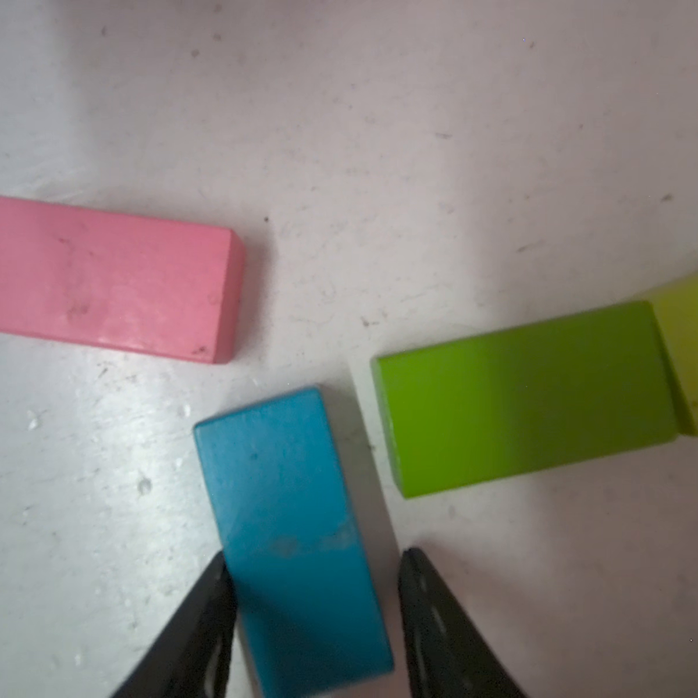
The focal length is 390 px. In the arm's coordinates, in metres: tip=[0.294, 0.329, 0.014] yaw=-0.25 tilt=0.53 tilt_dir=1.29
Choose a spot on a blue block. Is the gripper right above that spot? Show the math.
Blue block: pixel (291, 513)
Spot straight below the gripper: (326, 571)
Gap right in the picture ≈ -0.007 m
Gap up in the picture ≈ 0.017 m
Picture right, in the arm's axes = (cos(yaw), sin(yaw)) = (cos(-0.25), sin(-0.25)) = (0.969, -0.247)
Picture up, in the arm's axes = (-sin(yaw), cos(yaw)) = (0.247, 0.969)
Move = gap right × picture right + gap up × picture up = -0.007 × (0.969, -0.247) + 0.017 × (0.247, 0.969) = (-0.003, 0.018) m
Goal = tip + move = (0.294, 0.329) + (-0.003, 0.018) = (0.291, 0.347) m
Distance to move = √((-0.003)² + 0.018²) = 0.018 m
Lined up (within 0.02 m)? 0.018 < 0.02, so yes
